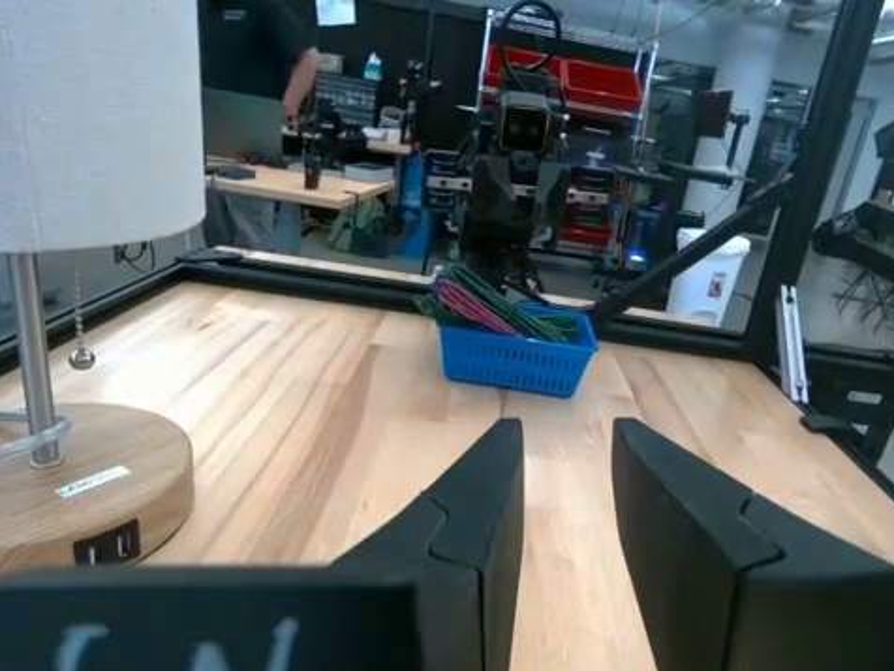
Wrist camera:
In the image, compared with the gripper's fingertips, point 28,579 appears lower.
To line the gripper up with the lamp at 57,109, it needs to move 7 inches to the left.
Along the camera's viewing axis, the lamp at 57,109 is 9 inches out.
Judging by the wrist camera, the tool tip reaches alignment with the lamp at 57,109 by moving up.
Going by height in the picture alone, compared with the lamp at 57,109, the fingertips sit lower.
